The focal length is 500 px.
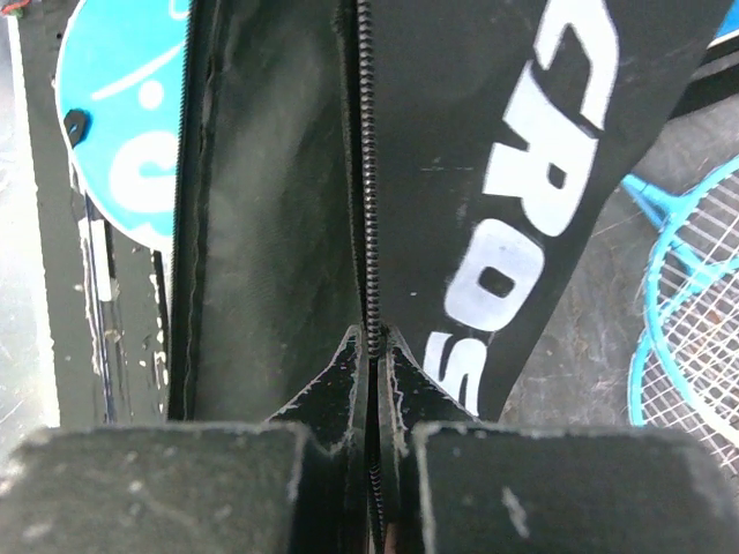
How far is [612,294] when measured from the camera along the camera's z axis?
1.091 ft

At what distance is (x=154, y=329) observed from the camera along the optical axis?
425 millimetres

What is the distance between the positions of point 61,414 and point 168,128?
0.931ft

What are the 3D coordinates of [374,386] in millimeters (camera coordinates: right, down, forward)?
(1, 22, 102)

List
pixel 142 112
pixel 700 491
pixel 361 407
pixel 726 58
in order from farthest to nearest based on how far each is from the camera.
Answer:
pixel 142 112
pixel 726 58
pixel 361 407
pixel 700 491

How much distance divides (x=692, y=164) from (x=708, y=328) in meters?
0.107

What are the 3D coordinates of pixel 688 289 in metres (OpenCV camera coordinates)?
(0.205, 0.008, 0.314)

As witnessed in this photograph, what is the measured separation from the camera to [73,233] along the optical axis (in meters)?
0.444

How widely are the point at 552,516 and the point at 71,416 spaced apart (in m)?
0.507

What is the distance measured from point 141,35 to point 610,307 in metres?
0.410

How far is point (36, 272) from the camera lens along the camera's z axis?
45.4 centimetres

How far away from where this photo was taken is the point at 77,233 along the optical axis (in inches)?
17.44

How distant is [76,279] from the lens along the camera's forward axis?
44.3 cm

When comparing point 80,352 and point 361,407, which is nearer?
point 361,407

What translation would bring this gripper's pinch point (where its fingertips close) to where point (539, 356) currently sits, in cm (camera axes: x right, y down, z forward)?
(11.7, 3.8, 19.5)

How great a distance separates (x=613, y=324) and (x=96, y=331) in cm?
41.6

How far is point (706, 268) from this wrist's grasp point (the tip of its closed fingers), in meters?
0.268

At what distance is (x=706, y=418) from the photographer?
1.021 ft

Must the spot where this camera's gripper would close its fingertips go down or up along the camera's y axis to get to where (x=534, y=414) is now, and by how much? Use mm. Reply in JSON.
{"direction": "down", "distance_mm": 79}

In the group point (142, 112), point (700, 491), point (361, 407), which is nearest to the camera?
point (700, 491)

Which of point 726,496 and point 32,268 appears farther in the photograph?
point 32,268

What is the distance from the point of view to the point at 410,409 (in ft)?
0.277

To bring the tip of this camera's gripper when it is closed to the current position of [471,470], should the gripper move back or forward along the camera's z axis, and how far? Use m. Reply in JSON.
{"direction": "back", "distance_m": 0.117}

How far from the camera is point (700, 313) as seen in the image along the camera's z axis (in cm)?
31.2

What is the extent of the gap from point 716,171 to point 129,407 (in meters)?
0.476

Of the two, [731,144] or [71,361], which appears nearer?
[731,144]

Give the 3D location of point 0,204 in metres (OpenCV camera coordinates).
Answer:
(-0.341, -0.067, 0.466)
